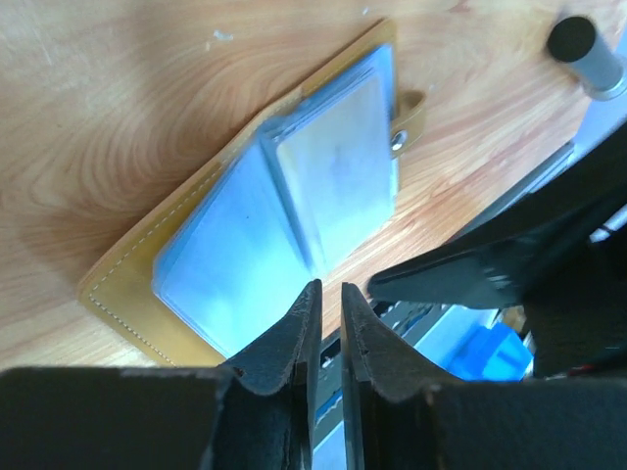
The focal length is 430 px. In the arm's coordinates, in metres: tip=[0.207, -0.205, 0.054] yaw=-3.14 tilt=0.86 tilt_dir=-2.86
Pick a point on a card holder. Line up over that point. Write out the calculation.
Card holder: at (115, 286)
Where the gripper would land: (268, 247)
Error right in the picture ≈ -0.054 m
Error up in the picture ≈ 0.016 m, ignoring height (the point only appears below the landing spot because of the viewpoint)
Picture right, in the arm's axes = (cos(yaw), sin(yaw)) = (cos(-3.14), sin(-3.14)) = (-1.000, -0.002)
Picture up, in the arm's axes = (-sin(yaw), cos(yaw)) = (0.002, -1.000)
Move = error right × picture right + error up × picture up = -0.054 × (-1.000, -0.002) + 0.016 × (0.002, -1.000) = (0.054, -0.016) m
Goal = tip + move = (0.207, -0.205) + (0.054, -0.016) = (0.261, -0.221) m
Distance to move = √(0.054² + (-0.016)²) = 0.056 m
Lined up already (within 0.02 m)? 0.056 ≥ 0.02, so no
